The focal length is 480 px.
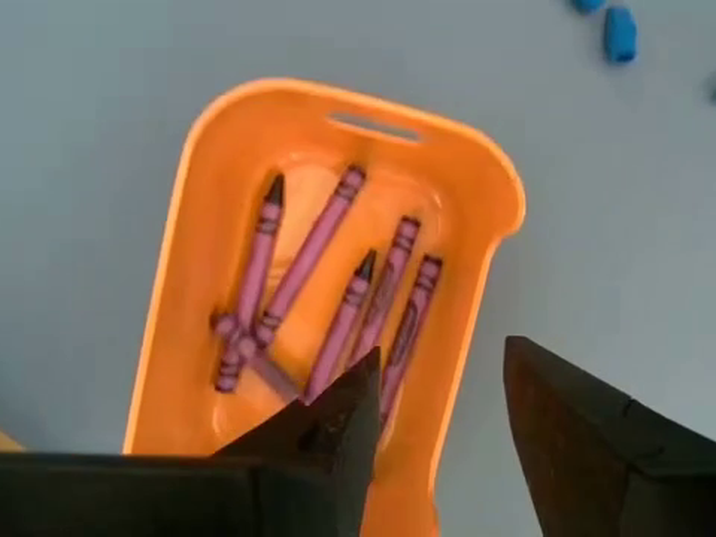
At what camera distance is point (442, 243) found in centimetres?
19.9

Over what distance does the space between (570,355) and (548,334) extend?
0.015 meters

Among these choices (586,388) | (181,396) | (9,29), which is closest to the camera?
(586,388)

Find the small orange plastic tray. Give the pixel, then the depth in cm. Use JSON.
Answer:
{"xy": [188, 224], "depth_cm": 15.2}

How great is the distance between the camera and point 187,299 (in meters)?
0.163

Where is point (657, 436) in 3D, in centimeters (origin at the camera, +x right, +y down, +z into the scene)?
(3.9, 2.2, 5.9)

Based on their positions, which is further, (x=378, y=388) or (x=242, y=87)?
(x=242, y=87)

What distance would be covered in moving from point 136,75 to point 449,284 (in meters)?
0.151

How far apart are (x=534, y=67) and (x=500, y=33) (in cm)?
2.0

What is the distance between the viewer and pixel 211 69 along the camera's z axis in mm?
199

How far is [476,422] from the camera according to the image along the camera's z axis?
22.0 centimetres

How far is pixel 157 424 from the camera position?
15.7 centimetres

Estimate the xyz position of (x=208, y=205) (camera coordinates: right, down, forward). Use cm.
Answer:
(-5.0, -2.1, 16.4)

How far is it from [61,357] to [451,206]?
0.576 ft

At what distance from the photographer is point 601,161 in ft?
0.678

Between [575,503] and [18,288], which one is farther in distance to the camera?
[18,288]

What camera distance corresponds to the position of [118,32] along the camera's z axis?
0.645 ft

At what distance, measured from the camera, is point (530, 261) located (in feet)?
0.693
